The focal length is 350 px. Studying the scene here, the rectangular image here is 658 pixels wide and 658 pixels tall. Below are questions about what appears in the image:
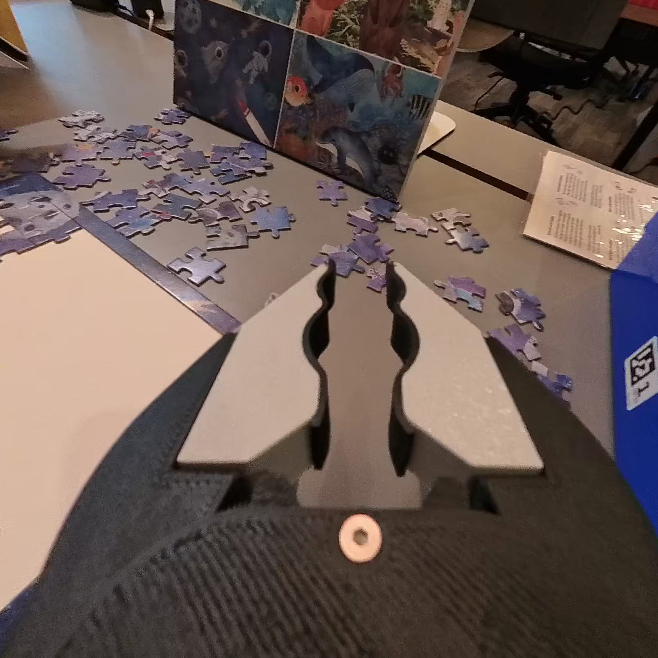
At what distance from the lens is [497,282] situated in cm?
28.0

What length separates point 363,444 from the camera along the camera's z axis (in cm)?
20.0

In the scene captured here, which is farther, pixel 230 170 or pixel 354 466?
pixel 230 170

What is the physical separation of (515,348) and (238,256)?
22.0 centimetres

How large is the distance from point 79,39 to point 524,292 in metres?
0.70

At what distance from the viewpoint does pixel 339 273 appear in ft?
0.90

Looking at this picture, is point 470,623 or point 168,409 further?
point 168,409

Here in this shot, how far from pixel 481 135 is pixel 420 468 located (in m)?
0.51

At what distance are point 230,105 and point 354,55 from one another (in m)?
0.15

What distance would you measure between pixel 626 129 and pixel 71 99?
132.68 inches

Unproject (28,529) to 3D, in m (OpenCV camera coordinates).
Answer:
(-0.128, 0.085, 0.174)

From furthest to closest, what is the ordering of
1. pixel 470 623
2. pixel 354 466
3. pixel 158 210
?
pixel 158 210 > pixel 354 466 > pixel 470 623

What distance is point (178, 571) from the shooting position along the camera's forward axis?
5.2 centimetres

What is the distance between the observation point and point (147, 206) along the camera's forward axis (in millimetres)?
307

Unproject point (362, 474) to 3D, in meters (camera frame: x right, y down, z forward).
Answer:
(0.019, 0.076, 0.192)

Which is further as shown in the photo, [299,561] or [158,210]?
[158,210]

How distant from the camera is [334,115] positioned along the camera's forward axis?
1.059 feet

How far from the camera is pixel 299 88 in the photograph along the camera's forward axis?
1.076ft

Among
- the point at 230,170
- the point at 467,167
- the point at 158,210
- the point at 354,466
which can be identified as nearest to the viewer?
the point at 354,466

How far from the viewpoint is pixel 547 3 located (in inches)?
9.11

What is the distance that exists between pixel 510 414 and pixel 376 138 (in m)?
0.31

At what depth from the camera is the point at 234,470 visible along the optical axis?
0.222ft

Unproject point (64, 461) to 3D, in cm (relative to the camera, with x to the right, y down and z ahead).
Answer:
(-12.6, 6.2, 19.0)
